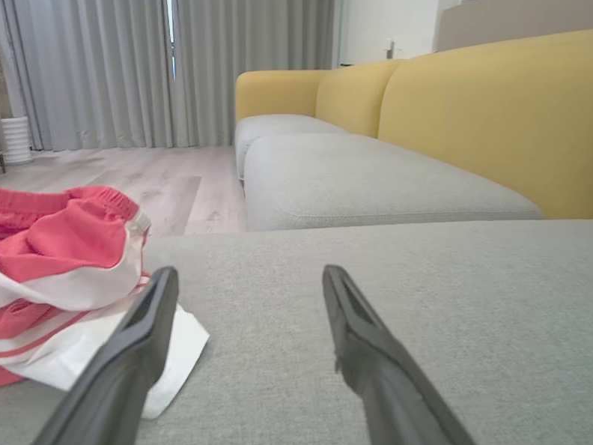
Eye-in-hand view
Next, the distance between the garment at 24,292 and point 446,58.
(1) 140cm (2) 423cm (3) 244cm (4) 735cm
1
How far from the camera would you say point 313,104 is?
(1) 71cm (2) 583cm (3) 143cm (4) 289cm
4
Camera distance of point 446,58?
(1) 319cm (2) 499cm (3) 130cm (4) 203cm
3
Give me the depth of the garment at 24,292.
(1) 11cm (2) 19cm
2
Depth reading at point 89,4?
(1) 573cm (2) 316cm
2
